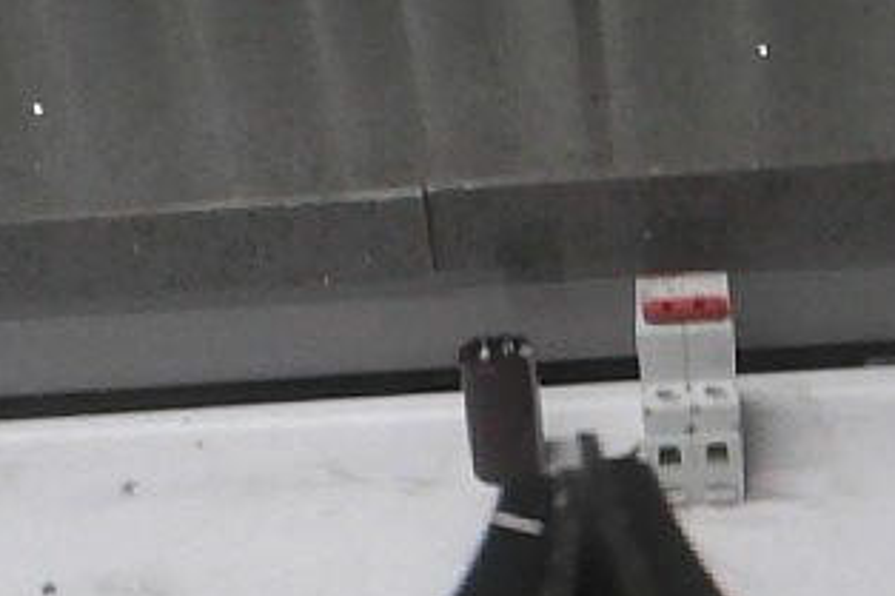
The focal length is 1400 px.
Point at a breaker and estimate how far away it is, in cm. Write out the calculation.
Location: (685, 309)
Opposite edges: (683, 273), (695, 501)
Size in the image = sqrt((695 - 683)^2 + (501 - 273)^2) = 228 px
Physical size ≈ 8.5 cm
Distance from the camera = focal length * physical size / size in the image = 1400 * 8.5 / 228 = 52.2 cm
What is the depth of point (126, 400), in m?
0.640
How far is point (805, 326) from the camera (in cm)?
59.6
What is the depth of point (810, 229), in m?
0.573
